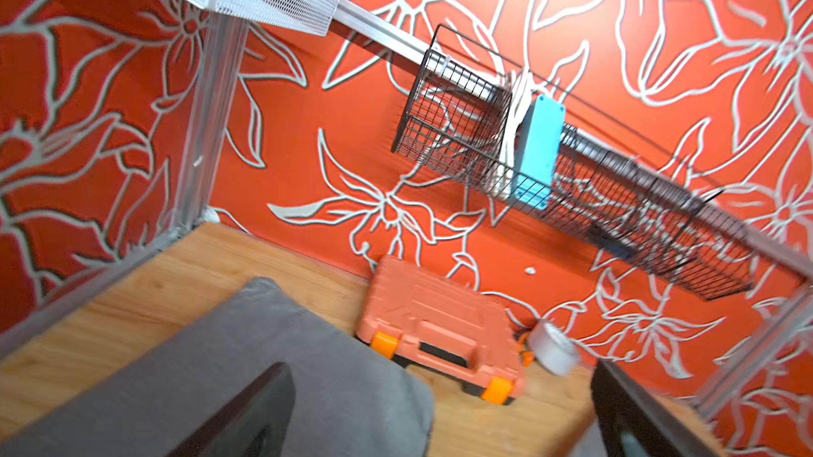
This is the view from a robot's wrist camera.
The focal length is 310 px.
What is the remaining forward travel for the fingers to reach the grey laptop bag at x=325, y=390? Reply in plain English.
The approach depth from the fingertips to the grey laptop bag at x=325, y=390 is about 0.163 m.

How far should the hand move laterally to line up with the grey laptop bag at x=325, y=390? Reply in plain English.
The left-right offset of the grey laptop bag at x=325, y=390 with respect to the end effector is 0.125 m to the left.

